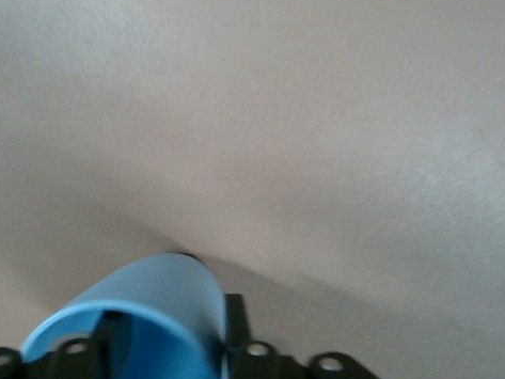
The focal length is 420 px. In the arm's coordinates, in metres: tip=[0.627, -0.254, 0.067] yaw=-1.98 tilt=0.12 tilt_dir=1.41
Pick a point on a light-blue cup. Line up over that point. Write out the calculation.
Light-blue cup: at (157, 311)
Spot straight below the gripper: (197, 277)
Error right in the image ≈ -0.002 m
Error up in the image ≈ 0.020 m (measured in the arm's xy plane; from this camera angle, the point appears below the landing spot)
Image right, in the arm's axes = (cos(yaw), sin(yaw)) = (cos(-1.98), sin(-1.98)) = (-0.398, -0.917)
Image up, in the arm's axes = (-sin(yaw), cos(yaw)) = (0.917, -0.398)
Move = error right · image right + error up · image up = -0.002 · (-0.398, -0.917) + 0.020 · (0.917, -0.398) = (0.019, -0.006) m
Goal = tip + move = (0.627, -0.254) + (0.019, -0.006) = (0.646, -0.260) m
Distance to move = √(0.019² + (-0.006)²) = 0.01992 m
Lined up already (within 0.02 m)? 0.01992 < 0.02, so yes
